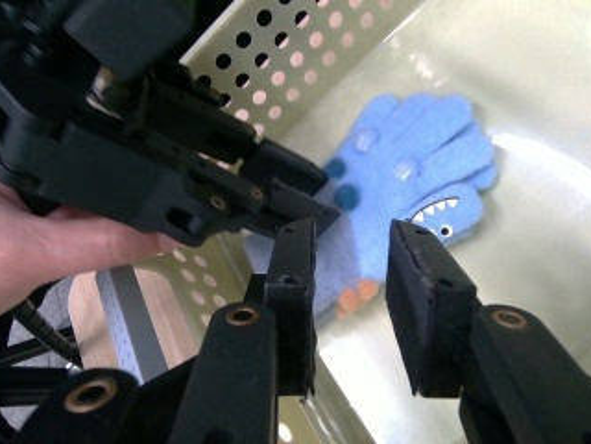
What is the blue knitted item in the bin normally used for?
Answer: It is worn on a hand to keep it warm.
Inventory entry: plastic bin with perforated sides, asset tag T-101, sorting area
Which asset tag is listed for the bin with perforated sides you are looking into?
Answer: T-101
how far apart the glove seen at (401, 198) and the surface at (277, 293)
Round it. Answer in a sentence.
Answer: The actual distance between the glove seen at (401, 198) and the surface at (277, 293) is close to 0.13 meters.
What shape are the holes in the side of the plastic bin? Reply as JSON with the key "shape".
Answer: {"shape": "round"}
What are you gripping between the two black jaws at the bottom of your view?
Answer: Nothing, the jaws are open
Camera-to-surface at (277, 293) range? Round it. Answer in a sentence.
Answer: From the viewpoint of this photo, the surface at (277, 293) is 0.07 meters away.
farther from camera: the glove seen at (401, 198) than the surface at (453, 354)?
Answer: yes
